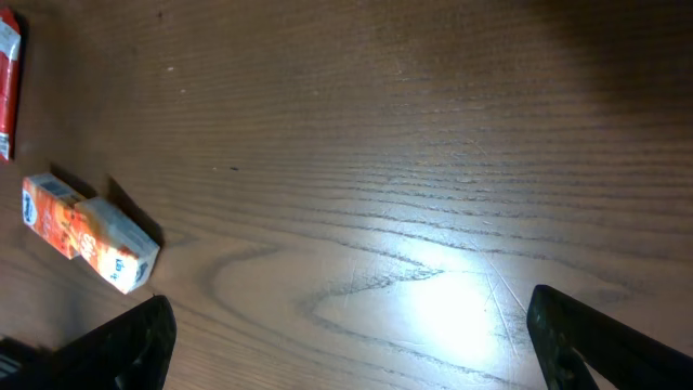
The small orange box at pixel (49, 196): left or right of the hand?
Left.

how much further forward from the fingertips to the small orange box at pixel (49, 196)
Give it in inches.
8.3 inches.

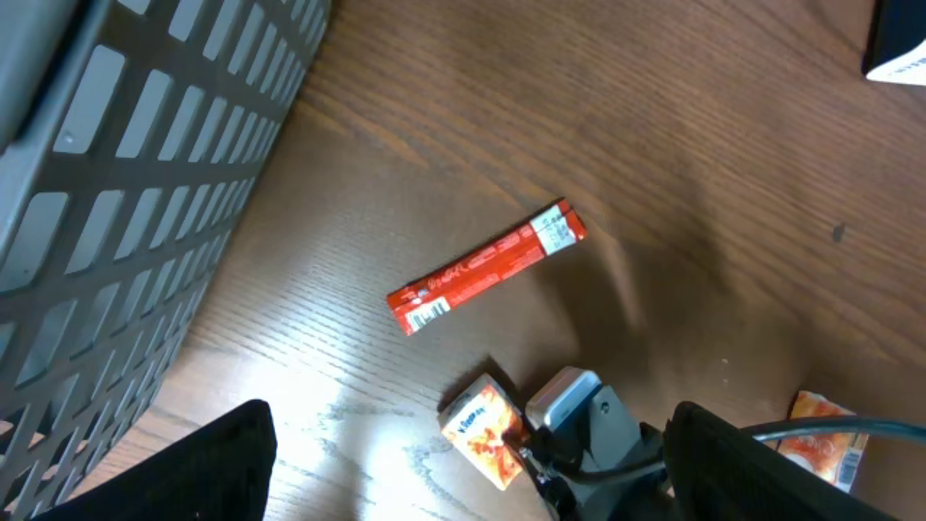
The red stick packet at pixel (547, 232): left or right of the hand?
Right.

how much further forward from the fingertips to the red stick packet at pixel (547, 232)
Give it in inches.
10.2 inches.

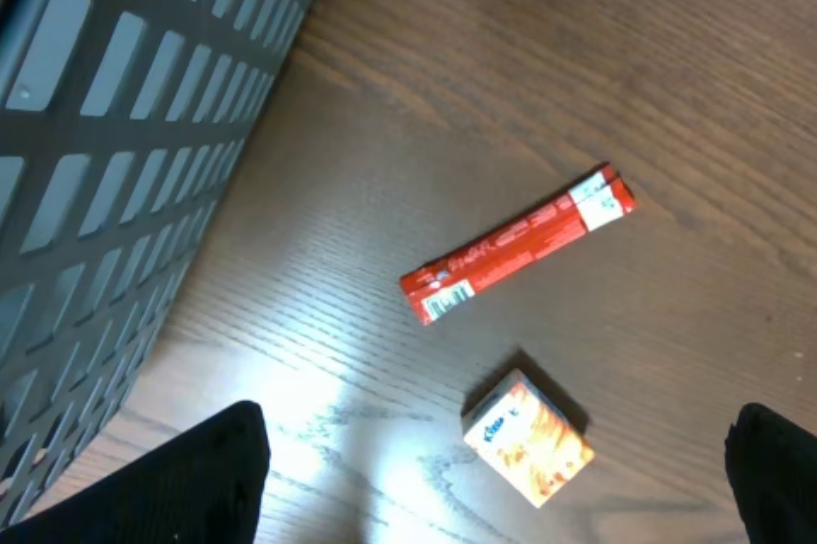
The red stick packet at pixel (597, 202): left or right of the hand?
Right.

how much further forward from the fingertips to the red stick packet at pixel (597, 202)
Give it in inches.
10.3 inches.

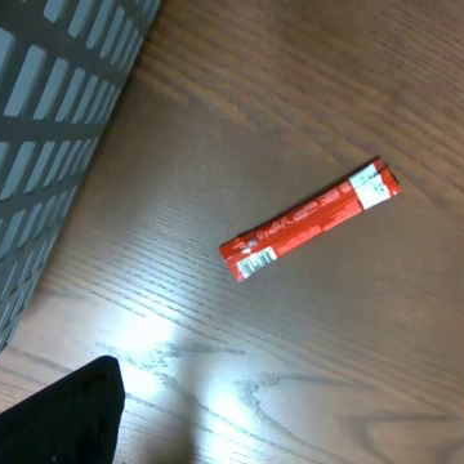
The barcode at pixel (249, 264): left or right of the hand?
Left.

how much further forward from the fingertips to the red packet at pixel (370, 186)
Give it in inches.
10.4 inches.

